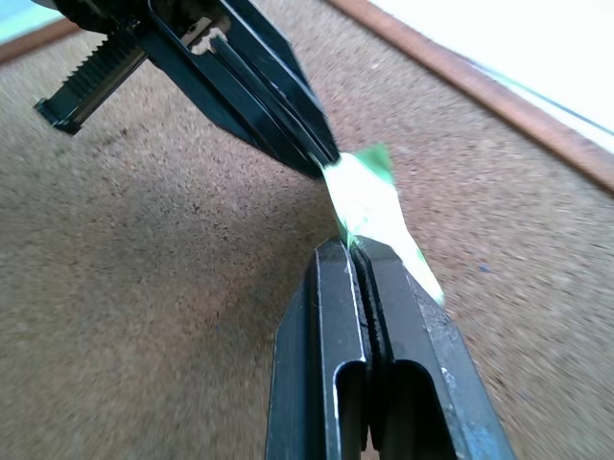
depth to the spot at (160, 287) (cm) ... 14.9
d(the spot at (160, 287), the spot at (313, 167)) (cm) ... 7.7
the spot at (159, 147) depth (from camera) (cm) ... 18.4
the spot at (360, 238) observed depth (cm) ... 9.5
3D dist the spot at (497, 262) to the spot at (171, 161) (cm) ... 15.0
